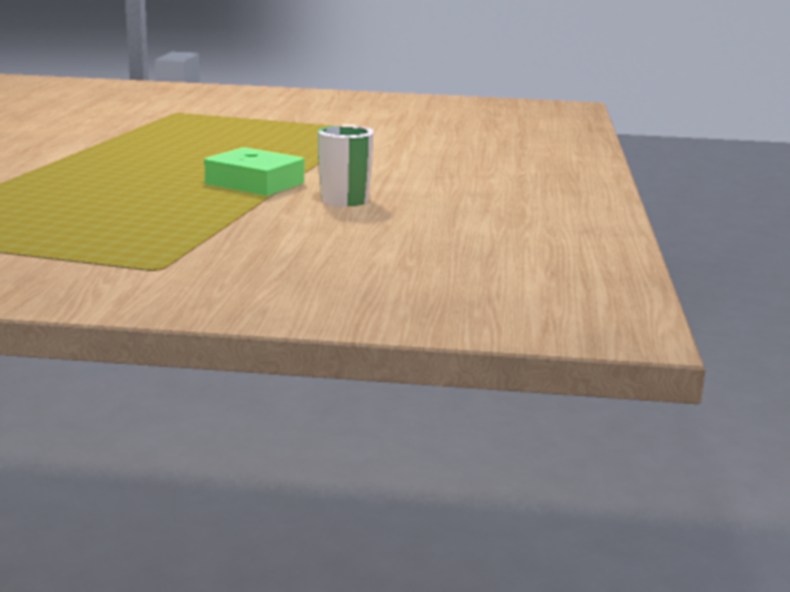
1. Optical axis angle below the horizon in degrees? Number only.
20
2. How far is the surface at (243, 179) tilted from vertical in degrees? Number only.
0
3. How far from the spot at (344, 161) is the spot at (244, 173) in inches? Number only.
5
